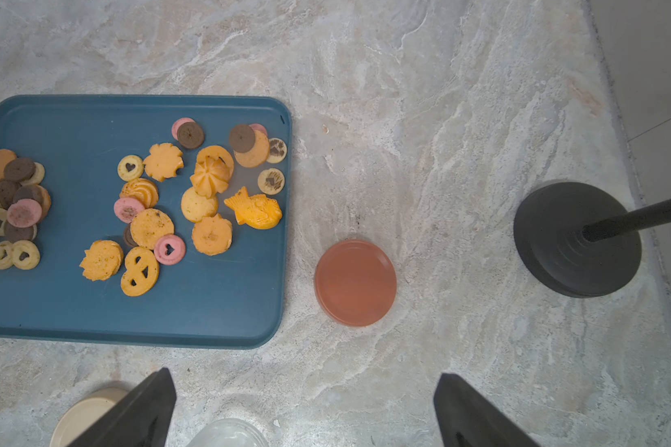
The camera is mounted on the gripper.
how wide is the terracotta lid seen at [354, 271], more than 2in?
Yes.
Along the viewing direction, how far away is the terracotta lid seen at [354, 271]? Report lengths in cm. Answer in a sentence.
In this image, the depth of the terracotta lid seen at [354, 271] is roughly 28cm.
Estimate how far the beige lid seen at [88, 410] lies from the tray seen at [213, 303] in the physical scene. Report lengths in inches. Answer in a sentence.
distance from the tray seen at [213, 303] to the beige lid seen at [88, 410] is roughly 6in
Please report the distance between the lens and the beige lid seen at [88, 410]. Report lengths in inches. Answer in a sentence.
The beige lid seen at [88, 410] has a depth from the camera of 11in.
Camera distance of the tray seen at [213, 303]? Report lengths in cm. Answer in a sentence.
The distance from the camera to the tray seen at [213, 303] is 29cm.
